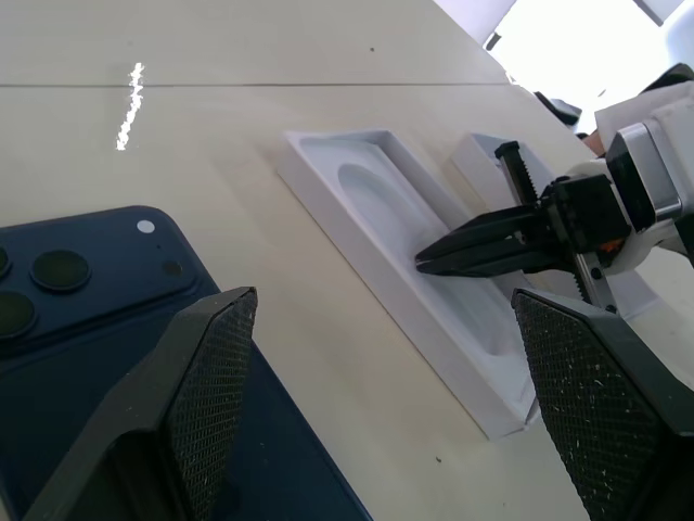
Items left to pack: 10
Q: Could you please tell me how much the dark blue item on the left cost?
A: I'm afraid the photo doesn't show its price.
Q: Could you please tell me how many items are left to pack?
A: 10 items
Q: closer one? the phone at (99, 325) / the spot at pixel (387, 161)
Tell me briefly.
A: The phone at (99, 325), by the look of it.
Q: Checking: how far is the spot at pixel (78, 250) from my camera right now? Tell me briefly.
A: Roughly 13.7 cm.
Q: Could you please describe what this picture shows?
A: A gripper's two dark textured fingers are over a pale tabletop with a dark blue phone and white trays, while another robotic gripper reaches in from the right.
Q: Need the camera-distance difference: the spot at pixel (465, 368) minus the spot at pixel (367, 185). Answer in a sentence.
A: My estimate is -7.2 cm.
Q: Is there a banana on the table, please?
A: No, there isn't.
